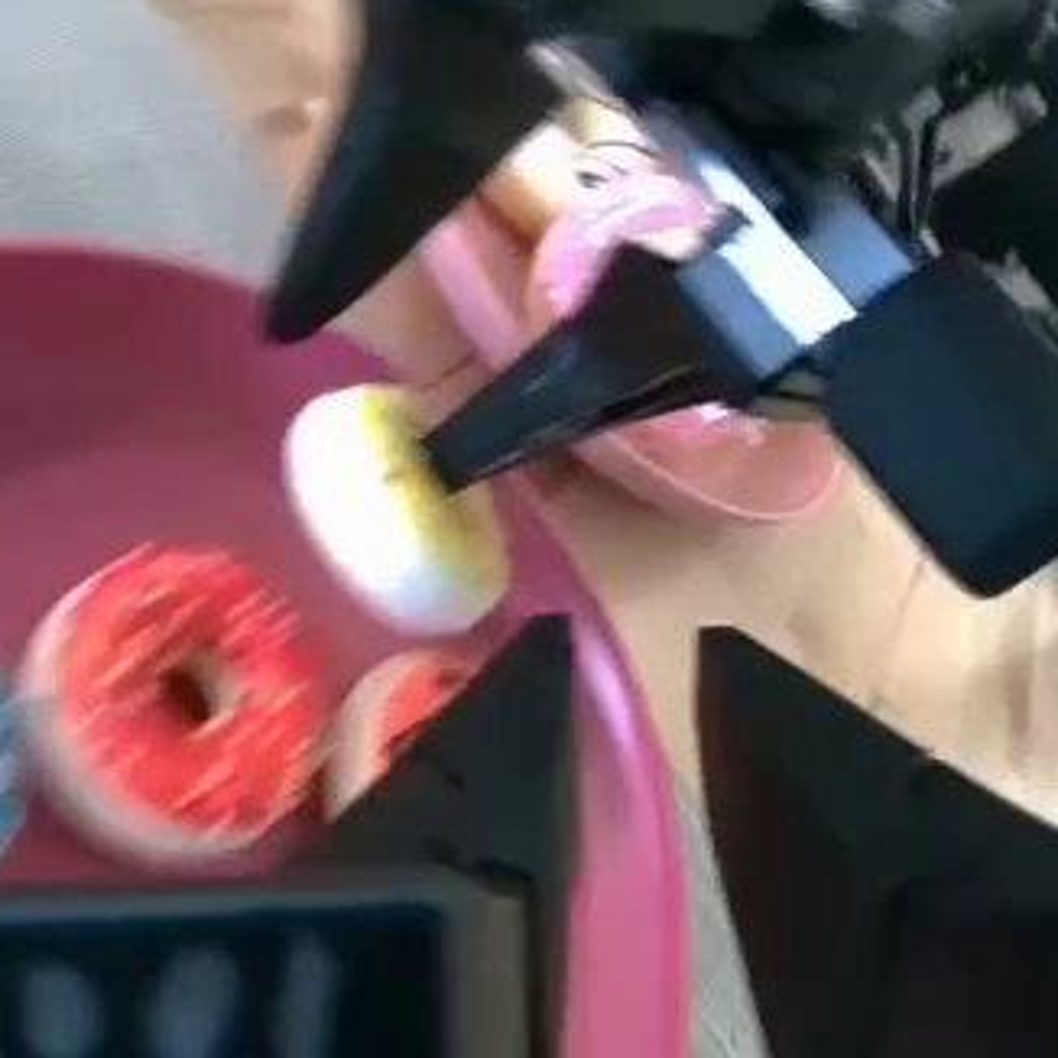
In the picture, is the tiny orange donut near (x=173, y=686) further left or further right than the small white donut near (x=404, y=537)?
left

In the robot's view, is the small white donut near (x=404, y=537) wider than 0.01 metres? Answer yes or no.
yes

I need to know whether the tiny orange donut near (x=173, y=686) is too wide for fingers that open to 0.03 metres. Is it? Answer yes or no.
yes

